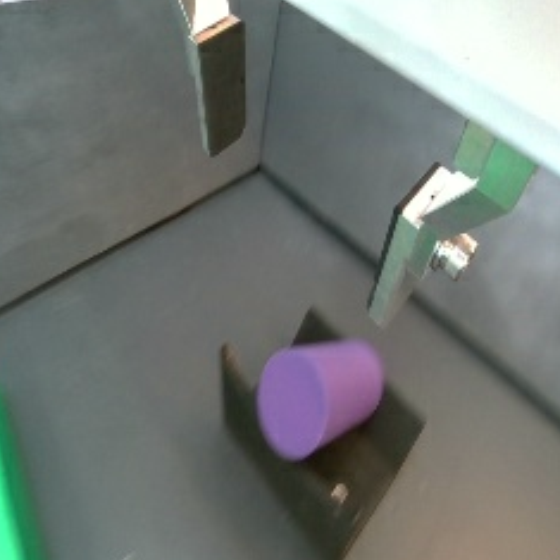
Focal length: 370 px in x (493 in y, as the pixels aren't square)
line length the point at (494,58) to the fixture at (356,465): 0.27 m.
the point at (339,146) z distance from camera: 0.47 m.
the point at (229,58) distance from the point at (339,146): 0.35 m.
